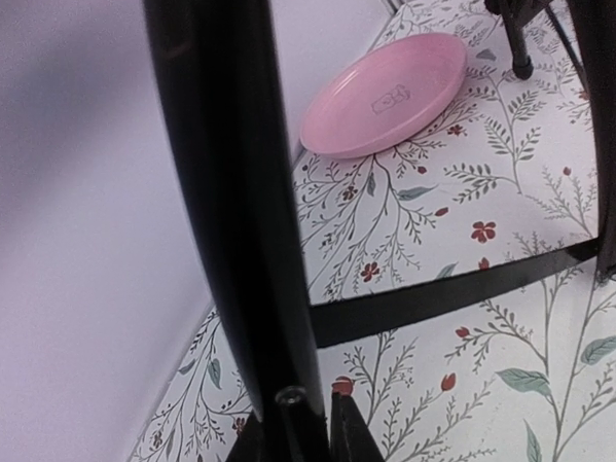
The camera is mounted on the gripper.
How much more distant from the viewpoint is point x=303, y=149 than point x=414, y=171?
around 14.1 centimeters
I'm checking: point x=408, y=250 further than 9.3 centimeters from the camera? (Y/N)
Y
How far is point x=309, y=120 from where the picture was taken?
around 38.6 centimeters
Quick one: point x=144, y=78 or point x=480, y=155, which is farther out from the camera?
point x=144, y=78
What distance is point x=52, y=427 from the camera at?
around 24.5 centimeters
